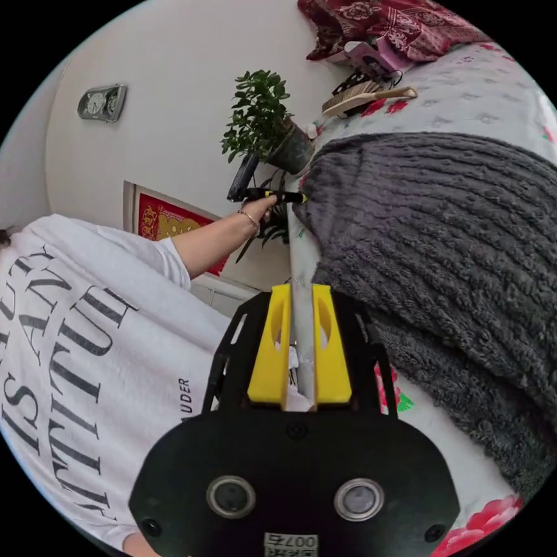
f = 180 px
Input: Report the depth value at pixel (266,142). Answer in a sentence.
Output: The distance between the lens and pixel (266,142) is 672mm.
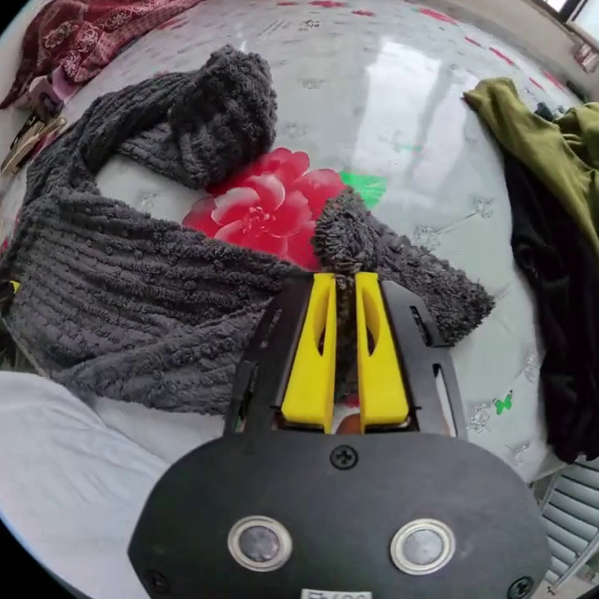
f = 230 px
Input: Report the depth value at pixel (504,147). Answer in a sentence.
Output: The distance between the lens and pixel (504,147) is 261mm.
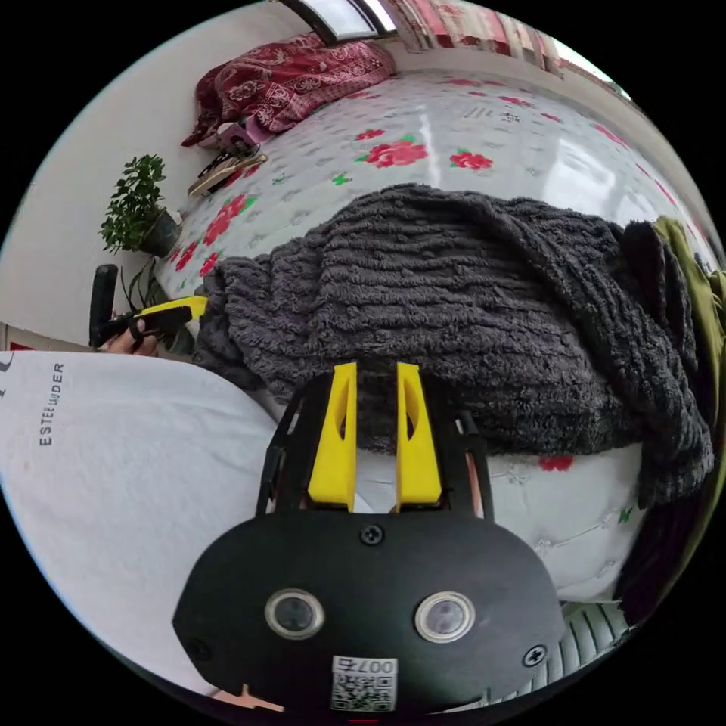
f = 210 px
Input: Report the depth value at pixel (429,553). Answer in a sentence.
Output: The distance between the lens and pixel (429,553) is 38mm.
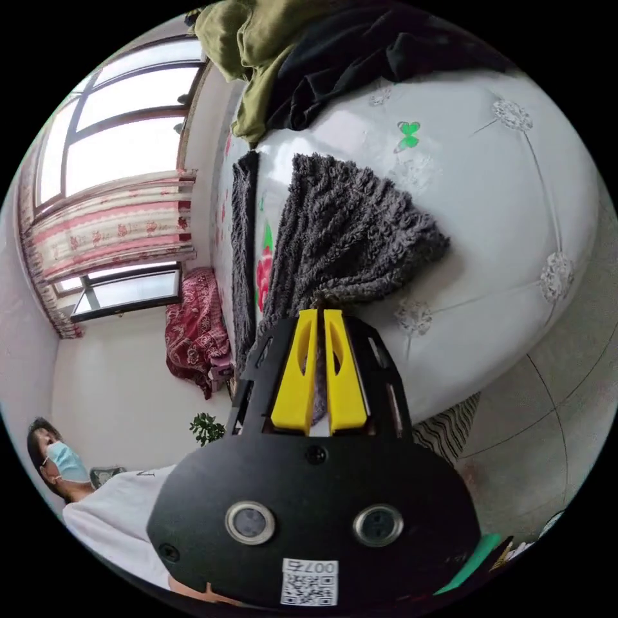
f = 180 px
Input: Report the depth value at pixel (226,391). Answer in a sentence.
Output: The distance between the lens and pixel (226,391) is 1747mm.
